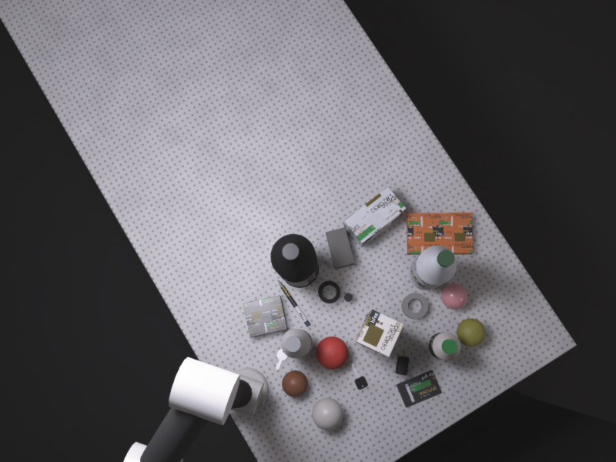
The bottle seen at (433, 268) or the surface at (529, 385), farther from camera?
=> the surface at (529, 385)
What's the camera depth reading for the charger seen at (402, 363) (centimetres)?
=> 151 cm
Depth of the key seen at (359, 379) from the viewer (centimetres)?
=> 154 cm
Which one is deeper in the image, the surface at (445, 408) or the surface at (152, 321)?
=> the surface at (152, 321)
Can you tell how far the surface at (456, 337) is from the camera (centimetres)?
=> 146 cm
